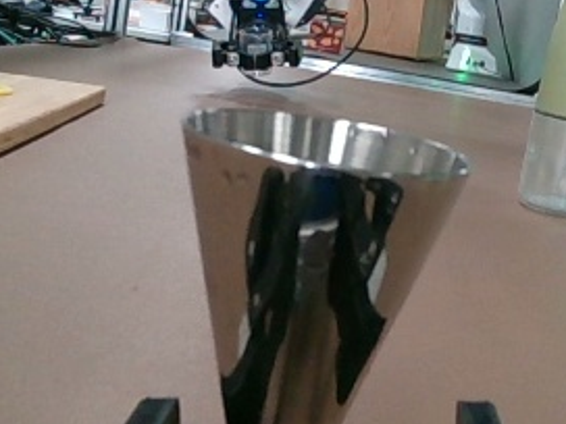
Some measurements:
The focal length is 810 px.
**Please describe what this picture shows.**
The picture shows a shiny metal vessel in front of a brown work surface, with part of a wooden board on the left, a clear container on the right, and robotic equipment and cables in the background.

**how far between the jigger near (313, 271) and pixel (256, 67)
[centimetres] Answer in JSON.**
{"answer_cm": 101.2}

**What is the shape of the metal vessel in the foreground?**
The vessel is shaped like a cone that is wide at its open rim and narrows toward the bottom.

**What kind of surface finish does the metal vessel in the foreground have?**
The metal vessel has a smooth, mirror-like finish that shows dark reflections.

